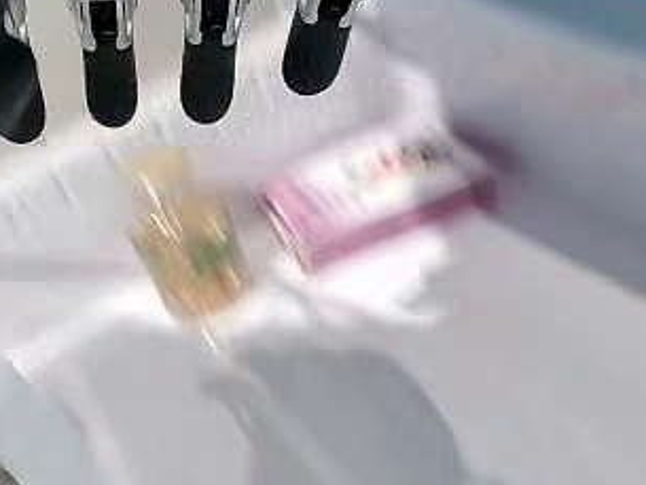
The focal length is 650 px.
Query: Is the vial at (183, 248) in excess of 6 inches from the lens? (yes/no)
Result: yes
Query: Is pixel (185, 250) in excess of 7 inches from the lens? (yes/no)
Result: yes
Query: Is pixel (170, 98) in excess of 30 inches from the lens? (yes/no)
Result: no
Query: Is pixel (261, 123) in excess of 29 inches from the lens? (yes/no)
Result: no
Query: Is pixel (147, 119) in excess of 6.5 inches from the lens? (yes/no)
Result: yes
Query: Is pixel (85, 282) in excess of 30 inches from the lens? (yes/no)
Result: no
